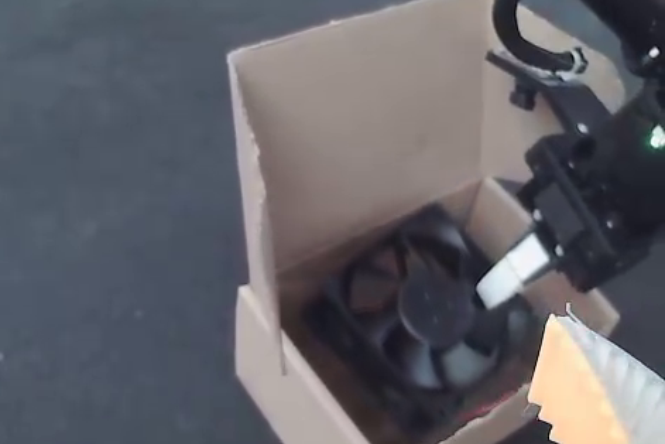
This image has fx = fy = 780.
In this image, is the cooling fan located at (403,316) narrower than 2 inches? Write 1 for yes and 0 for no.
0

Can you estimate how far the cardboard box located at (372,118) is from the cooling fan located at (403,316), in inches? Reply in plain English.
Best guess: 3.9 inches.

What is the depth value of the cardboard box, in inches? Reply in plain English.
Around 15.3 inches.

How far from the camera would you say the cooling fan located at (403,316) is, in inches? Reply in plain English.
Approximately 14.8 inches.

